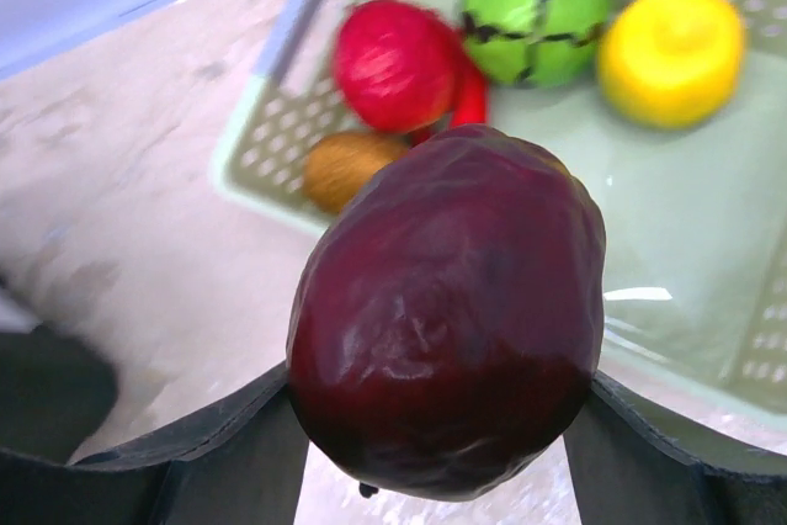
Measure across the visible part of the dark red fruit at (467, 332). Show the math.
True size ≈ 6.5 cm
Opposite edges: (344, 209), (565, 430)
Apparent size = √((565 - 344)² + (430 - 209)²) = 313 px
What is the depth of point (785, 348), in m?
0.23
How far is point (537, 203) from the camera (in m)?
0.11
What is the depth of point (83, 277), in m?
0.36
